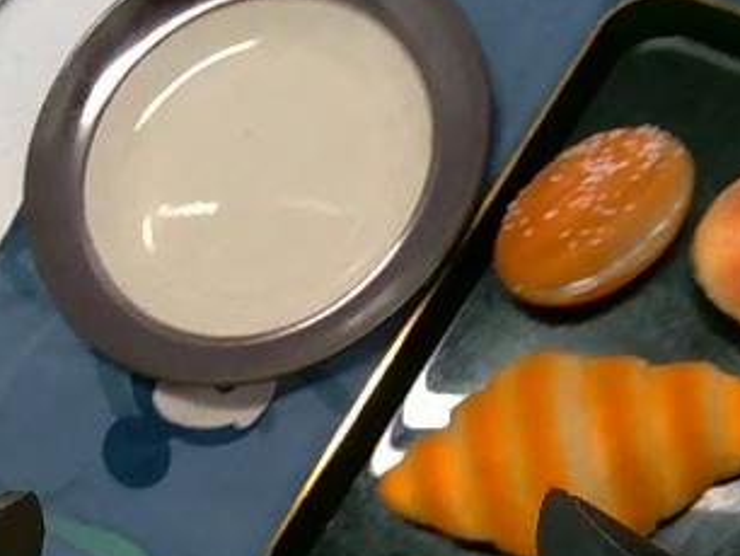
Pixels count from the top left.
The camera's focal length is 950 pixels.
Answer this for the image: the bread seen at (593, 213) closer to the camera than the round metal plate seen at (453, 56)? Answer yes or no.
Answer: yes
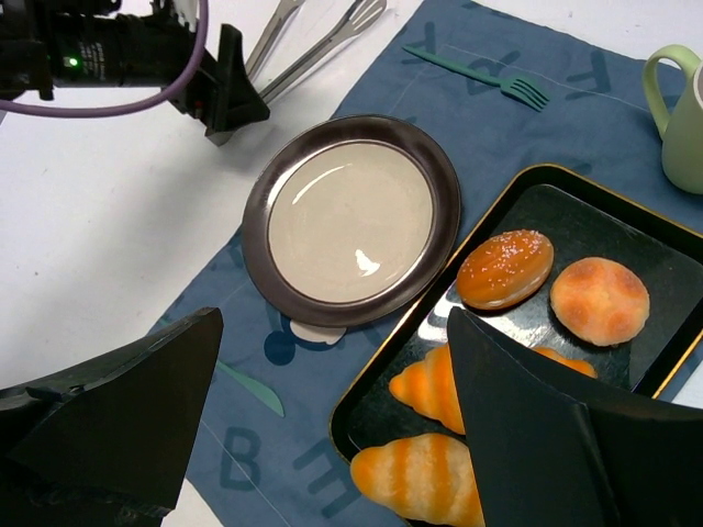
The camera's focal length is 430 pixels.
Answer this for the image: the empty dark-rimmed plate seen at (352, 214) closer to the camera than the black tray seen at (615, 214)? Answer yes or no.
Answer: no
